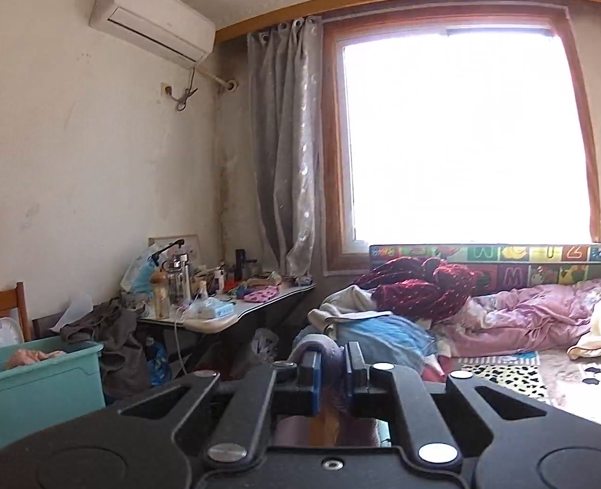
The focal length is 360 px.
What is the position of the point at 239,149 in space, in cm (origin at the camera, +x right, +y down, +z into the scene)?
(-39.8, -60.5, 220.8)

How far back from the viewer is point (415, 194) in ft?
6.038

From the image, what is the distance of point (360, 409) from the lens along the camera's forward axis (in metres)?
0.094

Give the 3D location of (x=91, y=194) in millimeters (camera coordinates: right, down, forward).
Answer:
(-942, -235, 1394)

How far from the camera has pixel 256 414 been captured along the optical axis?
2.87 inches

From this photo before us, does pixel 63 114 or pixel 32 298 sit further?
pixel 63 114

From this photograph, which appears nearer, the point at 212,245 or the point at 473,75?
the point at 473,75

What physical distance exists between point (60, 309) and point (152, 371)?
499 mm

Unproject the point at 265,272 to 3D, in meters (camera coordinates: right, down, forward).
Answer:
(-0.191, 0.151, 1.956)

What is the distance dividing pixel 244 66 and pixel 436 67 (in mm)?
1240

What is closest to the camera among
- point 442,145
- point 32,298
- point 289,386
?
point 289,386

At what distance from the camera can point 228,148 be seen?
2242mm

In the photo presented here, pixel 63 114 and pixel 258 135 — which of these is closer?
pixel 63 114

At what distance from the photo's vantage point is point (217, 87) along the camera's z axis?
2.257m

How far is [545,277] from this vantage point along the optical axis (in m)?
1.493

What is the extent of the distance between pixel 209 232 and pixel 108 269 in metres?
0.795

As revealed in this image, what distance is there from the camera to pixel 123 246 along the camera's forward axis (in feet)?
5.080

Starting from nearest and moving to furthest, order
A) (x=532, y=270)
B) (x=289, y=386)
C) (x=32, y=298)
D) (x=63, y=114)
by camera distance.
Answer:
(x=289, y=386) → (x=32, y=298) → (x=63, y=114) → (x=532, y=270)

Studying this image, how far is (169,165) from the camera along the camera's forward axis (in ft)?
6.112

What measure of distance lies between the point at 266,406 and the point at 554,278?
6.244ft

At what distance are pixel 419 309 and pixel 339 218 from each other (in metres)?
0.857

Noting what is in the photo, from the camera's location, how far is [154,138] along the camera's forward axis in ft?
5.802

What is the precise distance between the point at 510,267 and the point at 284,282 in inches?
46.35
